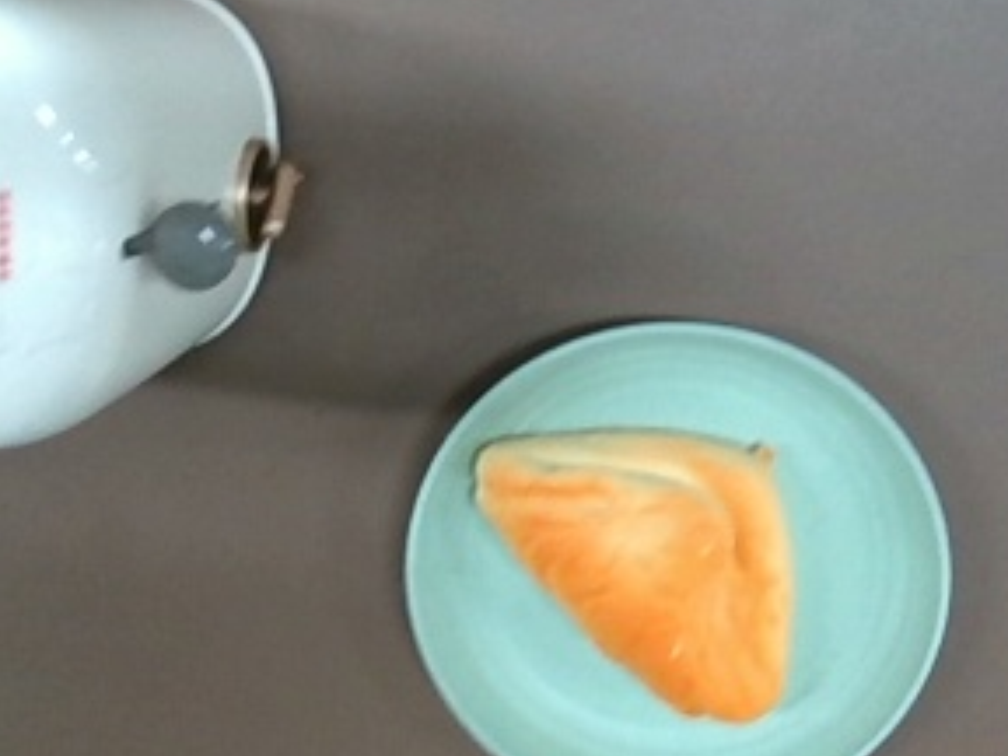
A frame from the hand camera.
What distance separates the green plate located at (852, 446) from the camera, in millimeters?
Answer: I'd estimate 491 millimeters.
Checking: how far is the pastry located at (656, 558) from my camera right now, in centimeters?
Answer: Estimated at 46.7 centimeters.
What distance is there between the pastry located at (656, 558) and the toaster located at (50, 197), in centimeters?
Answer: roughly 23.7 centimeters
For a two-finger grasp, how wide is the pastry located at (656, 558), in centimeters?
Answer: 9.5 centimeters, roughly.
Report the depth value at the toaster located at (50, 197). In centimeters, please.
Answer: Close to 34.1 centimeters.
